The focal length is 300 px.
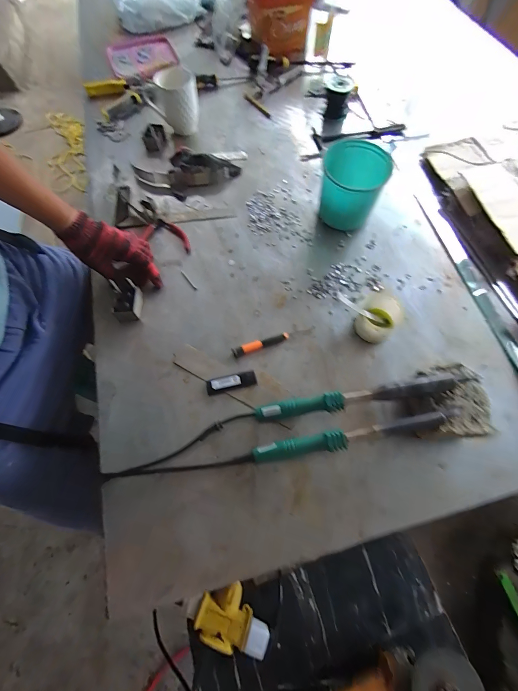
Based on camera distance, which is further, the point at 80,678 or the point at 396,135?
the point at 80,678

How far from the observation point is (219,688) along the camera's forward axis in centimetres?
46.3

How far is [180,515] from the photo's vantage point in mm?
407

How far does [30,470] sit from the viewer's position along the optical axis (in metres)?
0.477

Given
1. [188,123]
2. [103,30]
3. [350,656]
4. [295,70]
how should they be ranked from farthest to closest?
[103,30] → [295,70] → [188,123] → [350,656]

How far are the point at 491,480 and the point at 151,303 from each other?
1.948 ft

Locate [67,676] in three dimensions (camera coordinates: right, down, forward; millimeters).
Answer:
(-573, 992, 900)

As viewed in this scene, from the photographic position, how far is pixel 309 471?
0.425 meters

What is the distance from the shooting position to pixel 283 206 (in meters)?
0.638

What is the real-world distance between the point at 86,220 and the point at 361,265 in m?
0.485

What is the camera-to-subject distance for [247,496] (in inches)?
16.51

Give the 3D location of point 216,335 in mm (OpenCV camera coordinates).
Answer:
(-74, -18, 517)

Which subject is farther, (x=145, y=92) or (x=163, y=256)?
(x=145, y=92)

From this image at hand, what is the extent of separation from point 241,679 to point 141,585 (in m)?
0.270

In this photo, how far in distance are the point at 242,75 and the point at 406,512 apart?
1.106 meters

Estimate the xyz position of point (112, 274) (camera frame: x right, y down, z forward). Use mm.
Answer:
(-250, -121, 513)

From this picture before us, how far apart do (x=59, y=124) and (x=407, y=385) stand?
8.571ft

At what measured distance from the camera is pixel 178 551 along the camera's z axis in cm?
38.7

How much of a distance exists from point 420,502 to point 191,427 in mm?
330

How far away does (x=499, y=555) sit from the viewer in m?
0.964

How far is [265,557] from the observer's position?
38.5 centimetres

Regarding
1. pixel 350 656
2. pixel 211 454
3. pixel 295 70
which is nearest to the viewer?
pixel 211 454

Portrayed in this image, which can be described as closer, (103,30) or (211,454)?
(211,454)
